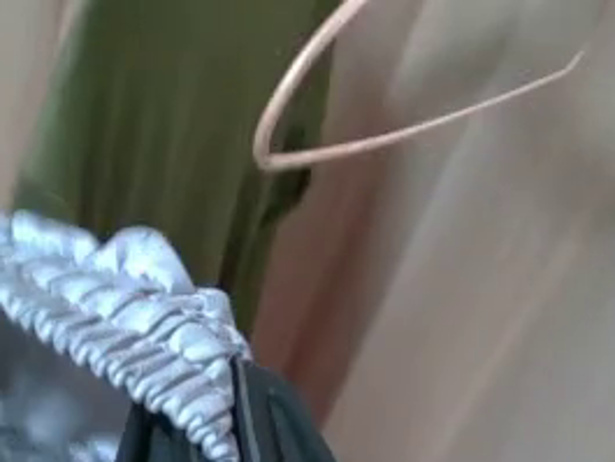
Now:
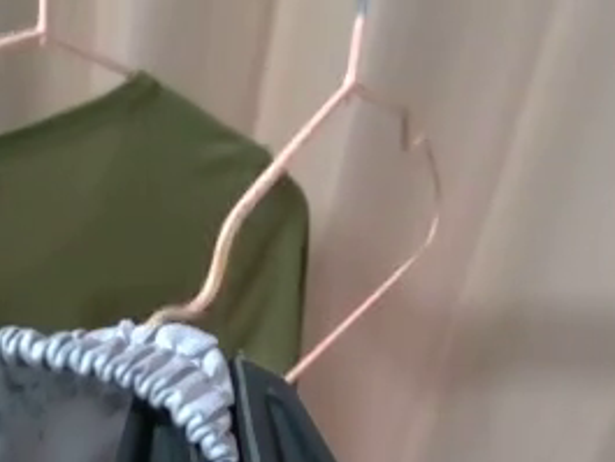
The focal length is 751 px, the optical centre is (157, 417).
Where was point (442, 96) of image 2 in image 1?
out of view
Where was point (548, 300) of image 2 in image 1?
out of view
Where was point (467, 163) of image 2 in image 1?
out of view
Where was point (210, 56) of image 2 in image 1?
out of view
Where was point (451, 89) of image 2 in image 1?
out of view
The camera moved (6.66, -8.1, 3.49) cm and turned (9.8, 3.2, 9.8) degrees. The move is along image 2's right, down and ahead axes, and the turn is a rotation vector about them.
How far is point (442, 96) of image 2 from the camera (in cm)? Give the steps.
Match in image 1: out of view, so can't triangulate
Estimated depth ≈ 45.8 cm
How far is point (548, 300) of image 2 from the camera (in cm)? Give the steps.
Match in image 1: out of view, so can't triangulate
Estimated depth ≈ 48.9 cm
